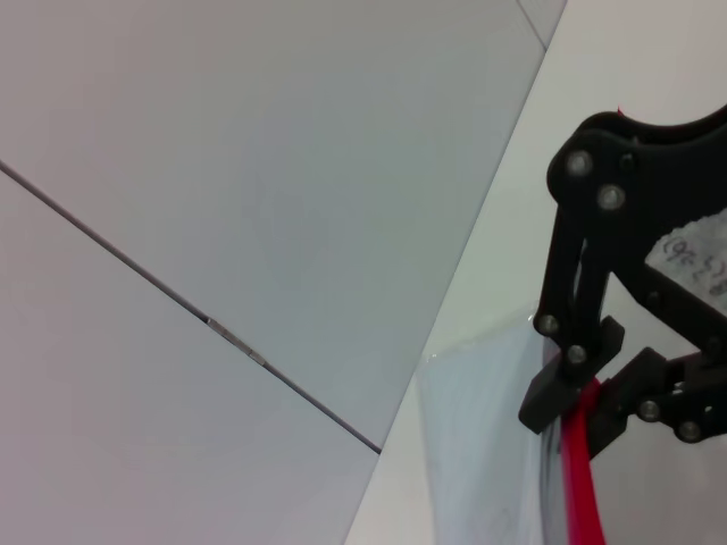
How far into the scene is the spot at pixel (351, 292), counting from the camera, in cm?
approximately 43.9 cm
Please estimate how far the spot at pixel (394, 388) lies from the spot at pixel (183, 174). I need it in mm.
approximately 202 mm
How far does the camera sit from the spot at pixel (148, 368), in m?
approximately 0.343 m
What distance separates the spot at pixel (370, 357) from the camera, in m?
approximately 0.449 m
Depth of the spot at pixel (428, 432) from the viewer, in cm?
approximately 43.1 cm
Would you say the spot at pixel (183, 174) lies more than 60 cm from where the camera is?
no
